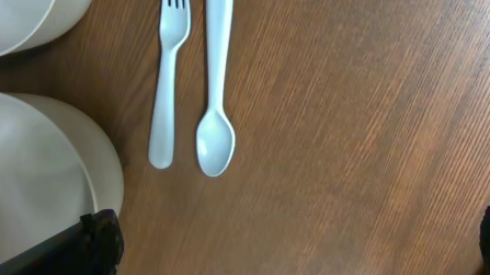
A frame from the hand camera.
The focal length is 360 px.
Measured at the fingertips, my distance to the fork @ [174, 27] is 9.3 inches.
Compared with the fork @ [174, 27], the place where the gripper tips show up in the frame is lower.
